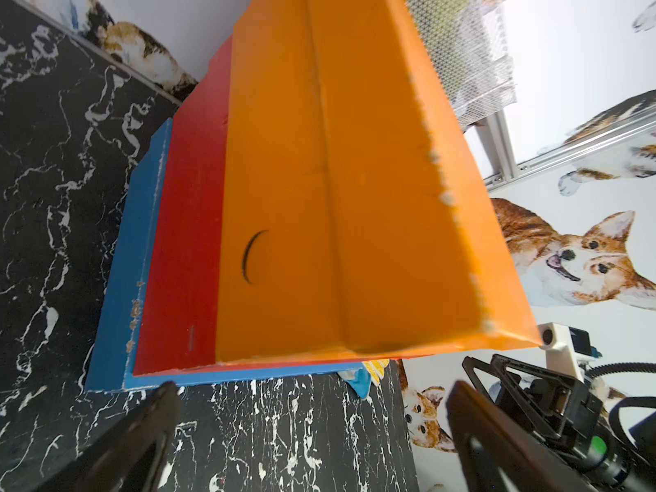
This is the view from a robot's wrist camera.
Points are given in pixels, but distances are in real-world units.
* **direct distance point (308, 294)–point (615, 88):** 83 centimetres
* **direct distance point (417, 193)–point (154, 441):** 10 centimetres
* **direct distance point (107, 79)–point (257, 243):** 42 centimetres
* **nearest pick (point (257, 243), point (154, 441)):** point (154, 441)
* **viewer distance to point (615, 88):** 58 centimetres
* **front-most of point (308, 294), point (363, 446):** point (308, 294)
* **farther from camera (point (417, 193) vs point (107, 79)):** point (107, 79)
